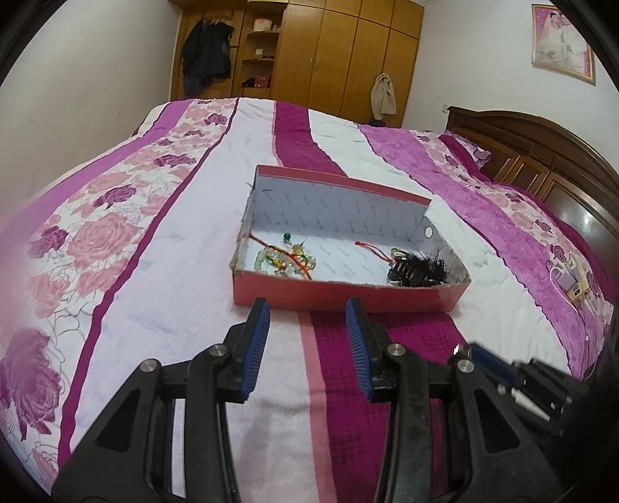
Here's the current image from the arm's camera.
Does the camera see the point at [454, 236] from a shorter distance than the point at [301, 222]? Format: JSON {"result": false}
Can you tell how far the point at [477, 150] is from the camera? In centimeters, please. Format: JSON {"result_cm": 119}
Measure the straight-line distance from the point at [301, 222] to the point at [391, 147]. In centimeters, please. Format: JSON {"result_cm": 94}
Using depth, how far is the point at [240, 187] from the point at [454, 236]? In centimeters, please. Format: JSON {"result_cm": 43}
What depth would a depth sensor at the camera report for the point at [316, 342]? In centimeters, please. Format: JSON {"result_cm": 19}
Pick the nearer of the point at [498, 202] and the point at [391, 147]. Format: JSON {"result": "point at [498, 202]"}
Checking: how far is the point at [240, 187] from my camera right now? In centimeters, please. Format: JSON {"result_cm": 42}
